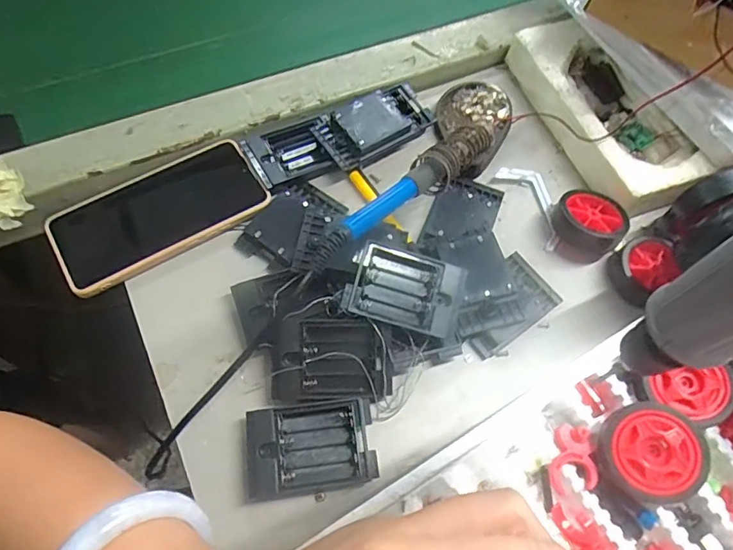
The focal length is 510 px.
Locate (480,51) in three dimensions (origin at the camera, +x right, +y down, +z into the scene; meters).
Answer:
(0.112, -0.220, 0.505)

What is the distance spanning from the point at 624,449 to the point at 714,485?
0.083 m

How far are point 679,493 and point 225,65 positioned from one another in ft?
1.728

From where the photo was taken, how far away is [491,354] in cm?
38.5

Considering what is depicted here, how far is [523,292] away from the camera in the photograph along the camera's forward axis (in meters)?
0.395

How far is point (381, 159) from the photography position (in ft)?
1.493

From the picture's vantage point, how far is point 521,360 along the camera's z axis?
389 mm

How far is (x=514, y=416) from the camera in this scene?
0.362 metres

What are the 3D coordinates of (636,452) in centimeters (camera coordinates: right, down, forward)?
(16.3, 10.7, 30.8)

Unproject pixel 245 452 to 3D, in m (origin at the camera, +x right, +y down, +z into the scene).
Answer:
(-0.081, 0.119, 0.344)

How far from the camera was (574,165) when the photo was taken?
45.7cm

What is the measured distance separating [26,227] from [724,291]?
1.508ft

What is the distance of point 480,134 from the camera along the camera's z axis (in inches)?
15.51

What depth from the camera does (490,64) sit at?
51.5 centimetres

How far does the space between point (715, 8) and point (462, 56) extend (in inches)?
8.07

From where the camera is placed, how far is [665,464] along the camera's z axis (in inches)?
11.96

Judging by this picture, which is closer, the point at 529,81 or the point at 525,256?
the point at 525,256

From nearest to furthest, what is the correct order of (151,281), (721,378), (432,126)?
(721,378) → (151,281) → (432,126)

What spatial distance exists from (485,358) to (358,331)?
100mm

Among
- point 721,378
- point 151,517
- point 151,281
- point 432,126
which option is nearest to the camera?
point 151,517

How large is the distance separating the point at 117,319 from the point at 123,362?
0.069m

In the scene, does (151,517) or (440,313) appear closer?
(151,517)
